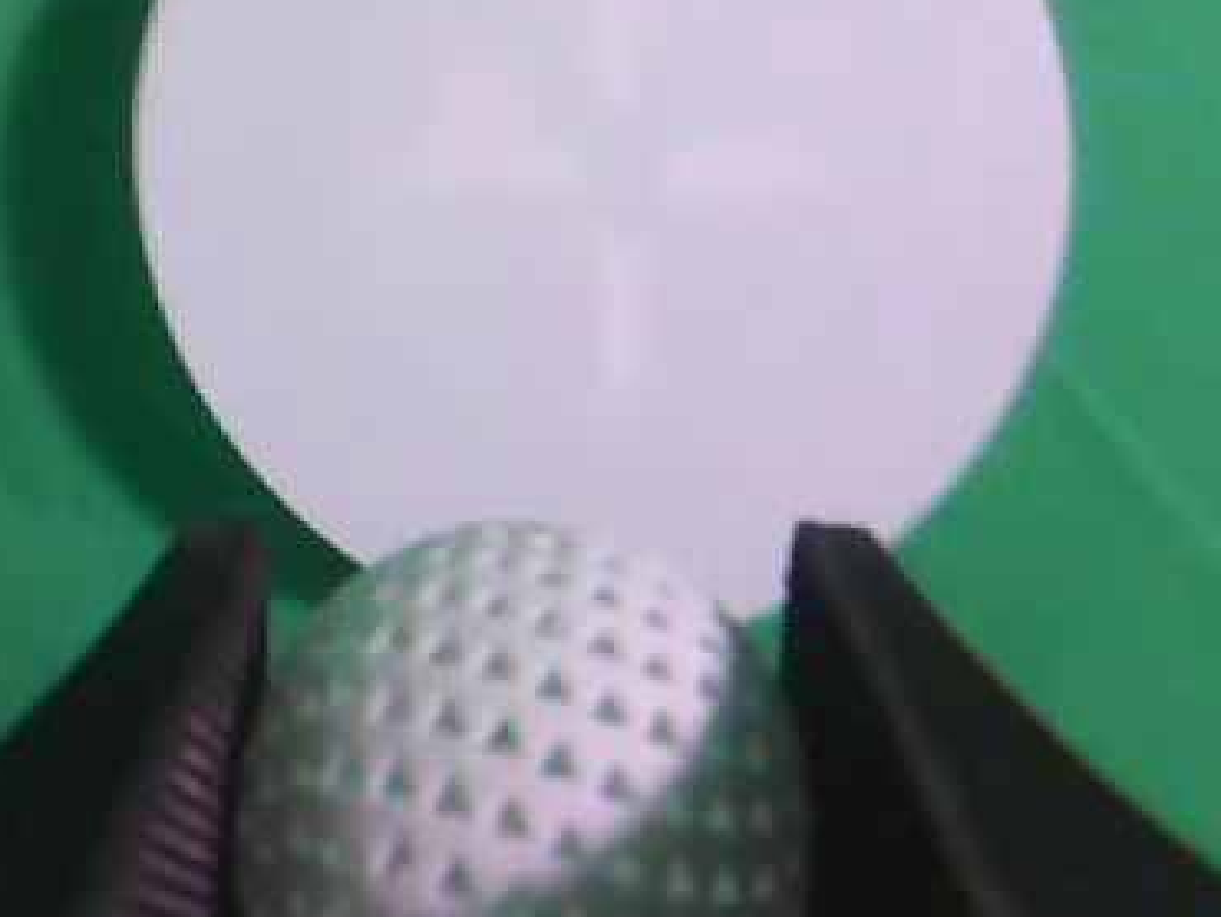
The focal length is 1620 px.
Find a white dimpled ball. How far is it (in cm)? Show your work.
Location: (526, 826)
Endpoints: (242, 798), (803, 798)
Size in pixels = 803 − 242 = 561 px
Real size ≈ 3.4 cm
Depth = focal length × real size ÷ size in pixels = 1620 × 3.4 ÷ 561 = 9.8 cm
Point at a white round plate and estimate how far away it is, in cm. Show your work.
Location: (608, 126)
Endpoints: (142, 64), (1066, 198)
Size in pixels = √((1066 − 142)² + (198 − 64)²) = 934 px
Real size ≈ 12.1 cm
Depth = focal length × real size ÷ size in pixels = 1620 × 12.1 ÷ 934 = 21.0 cm
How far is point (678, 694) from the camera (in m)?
0.097
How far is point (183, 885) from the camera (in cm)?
8.6
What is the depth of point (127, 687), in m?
0.091
